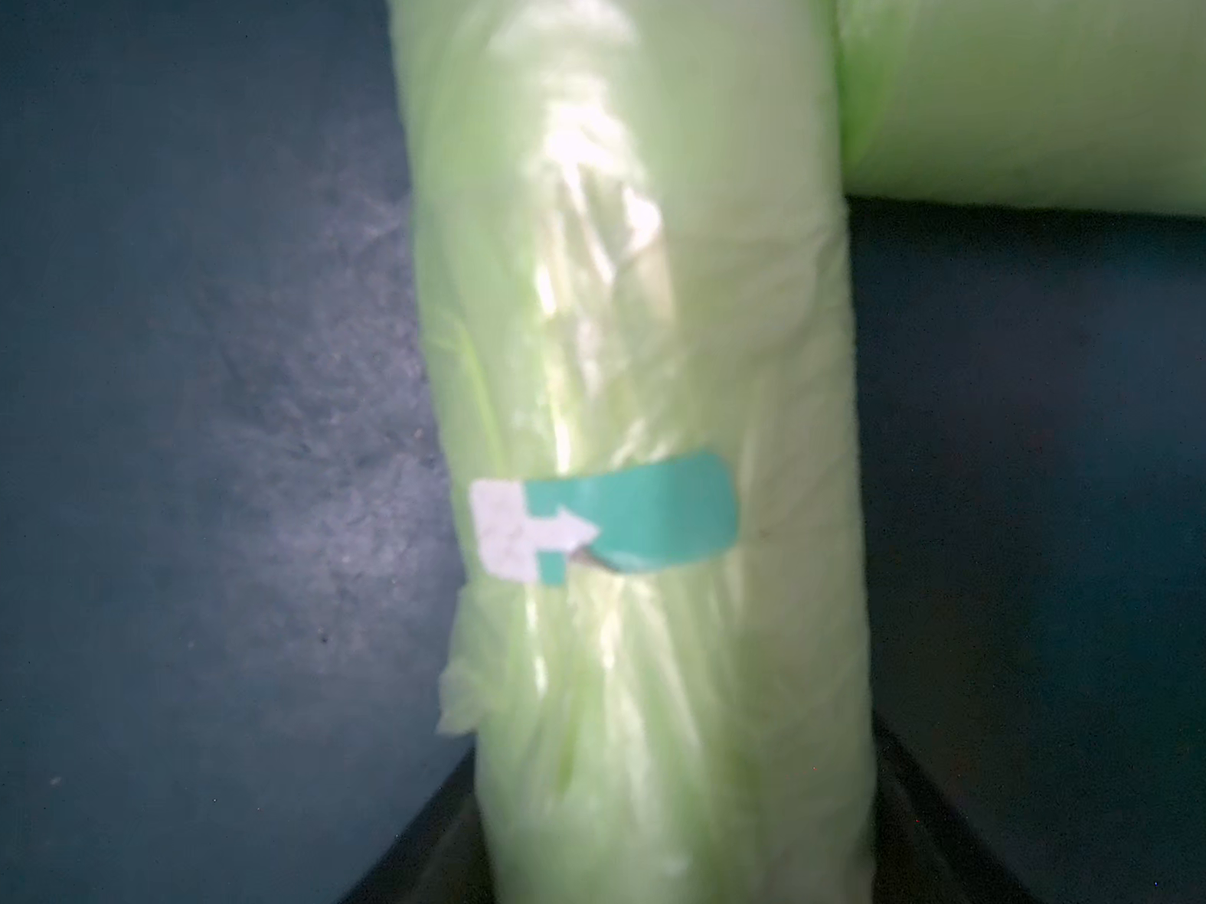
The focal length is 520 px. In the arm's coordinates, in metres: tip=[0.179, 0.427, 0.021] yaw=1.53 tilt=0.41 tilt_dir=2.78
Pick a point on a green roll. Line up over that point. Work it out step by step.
Green roll: at (1170, 100)
Where the gripper would land: (689, 707)
Gap right in the picture ≈ 0.055 m
Gap up in the picture ≈ 0.094 m
Picture right, in the arm's axes = (cos(yaw), sin(yaw)) = (cos(1.53), sin(1.53)) = (0.041, 0.999)
Picture up, in the arm's axes = (-sin(yaw), cos(yaw)) = (-0.999, 0.041)
Move = gap right · picture right + gap up · picture up = 0.055 · (0.041, 0.999) + 0.094 · (-0.999, 0.041) = (-0.092, 0.059) m
Target = tip + move = (0.179, 0.427) + (-0.092, 0.059) = (0.087, 0.486) m
Length of the move = √((-0.092)² + 0.059²) = 0.109 m
Lined up to begin with (within 0.02 m)? 0.109 ≥ 0.02, so no
